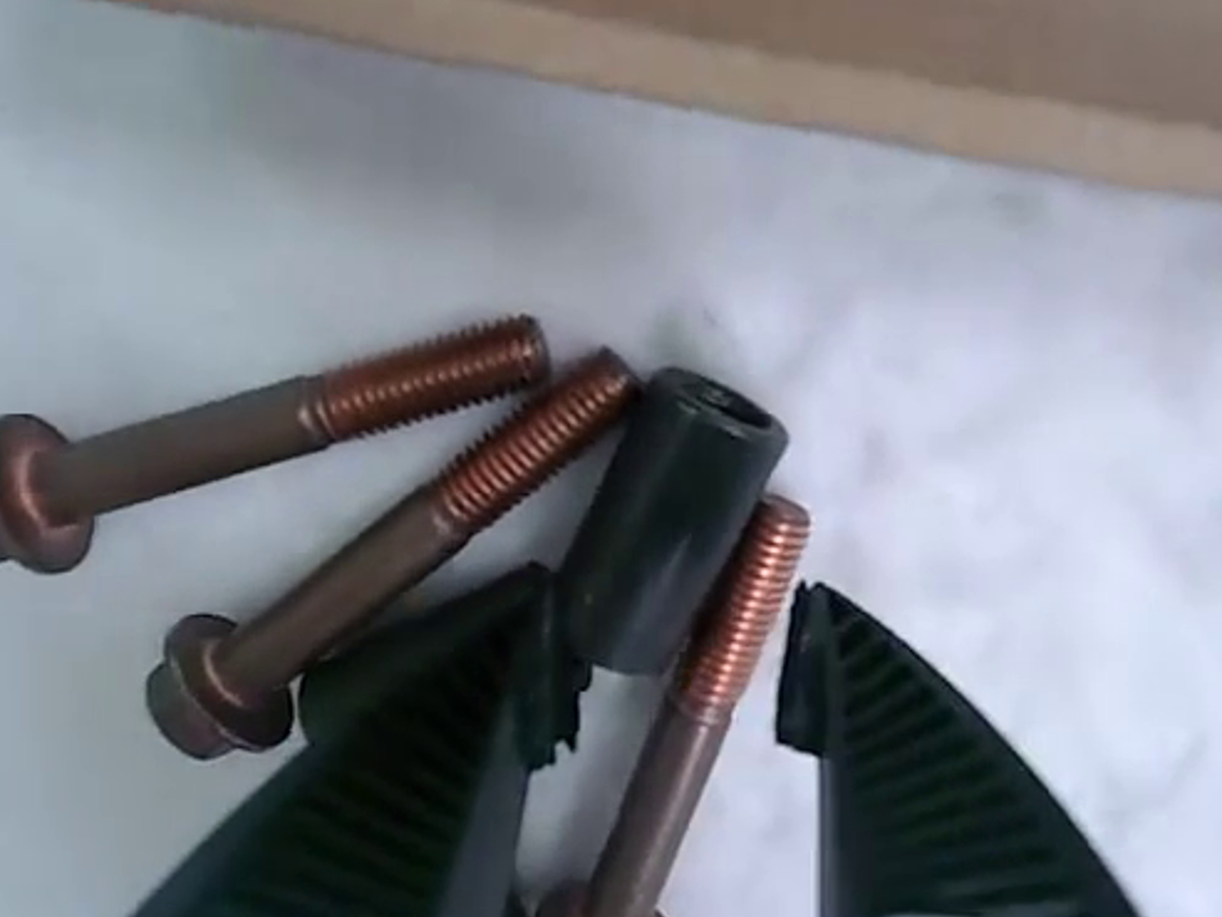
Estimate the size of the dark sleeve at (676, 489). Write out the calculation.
Actual size ≈ 3.7 cm
Endpoints: (589, 663), (727, 388)
Apparent size = √((727 - 589)² + (663 - 388)²) = 308 px
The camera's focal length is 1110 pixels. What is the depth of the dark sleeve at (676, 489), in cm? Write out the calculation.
Distance = focal length × actual size / apparent size = 1110 × 3.7 / 308 = 13.3 cm
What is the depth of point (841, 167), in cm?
13.4
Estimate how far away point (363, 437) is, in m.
0.145
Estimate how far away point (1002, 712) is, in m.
0.150
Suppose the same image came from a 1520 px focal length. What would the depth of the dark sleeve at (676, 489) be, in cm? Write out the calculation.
Distance = focal length × actual size / apparent size = 1520 × 3.7 / 308 = 18.3 cm
